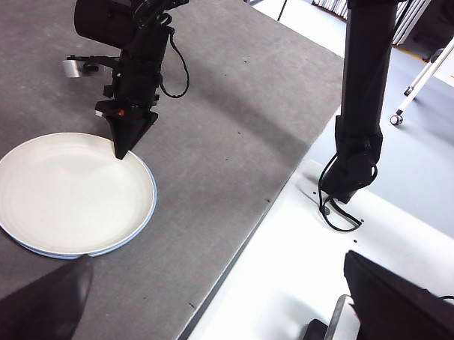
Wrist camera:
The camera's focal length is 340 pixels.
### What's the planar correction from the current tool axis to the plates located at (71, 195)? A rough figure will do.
21 cm left; 12 cm down.

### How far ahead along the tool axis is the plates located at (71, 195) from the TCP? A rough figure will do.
34 cm.

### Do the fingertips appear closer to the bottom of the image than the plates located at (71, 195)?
Yes.

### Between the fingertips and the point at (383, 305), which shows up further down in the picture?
The point at (383, 305).

